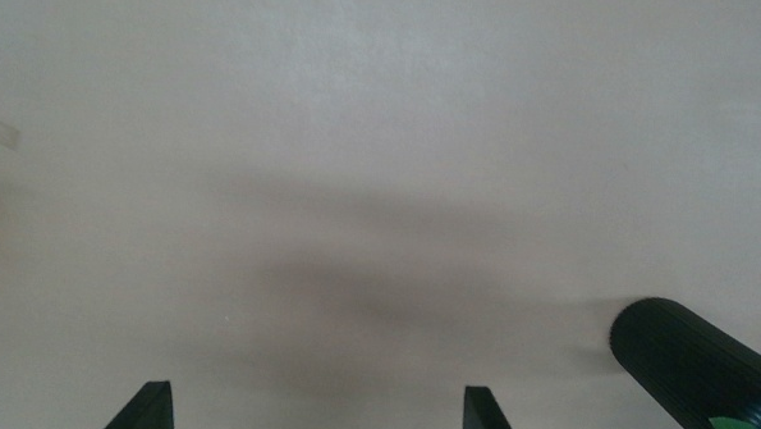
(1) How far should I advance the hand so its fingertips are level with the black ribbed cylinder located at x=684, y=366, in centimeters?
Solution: 27.3cm
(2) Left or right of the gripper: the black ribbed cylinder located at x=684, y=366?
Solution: right
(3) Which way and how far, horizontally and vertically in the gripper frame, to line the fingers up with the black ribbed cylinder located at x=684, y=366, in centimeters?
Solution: 31.7cm to the right; 11.3cm down
